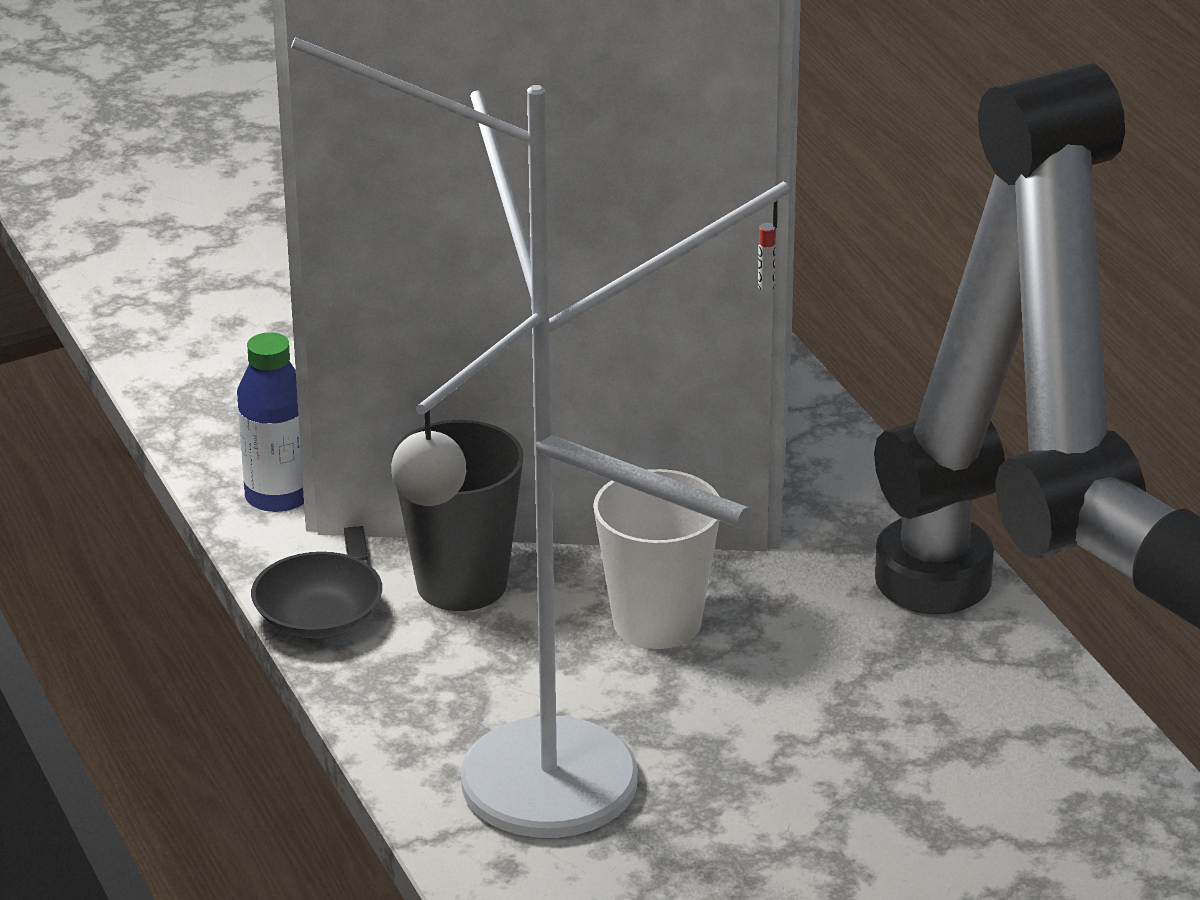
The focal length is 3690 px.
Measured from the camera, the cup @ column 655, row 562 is 2.49 m away.
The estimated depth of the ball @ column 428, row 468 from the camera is 2.08 m.
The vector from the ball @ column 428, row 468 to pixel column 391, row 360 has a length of 0.50 m.
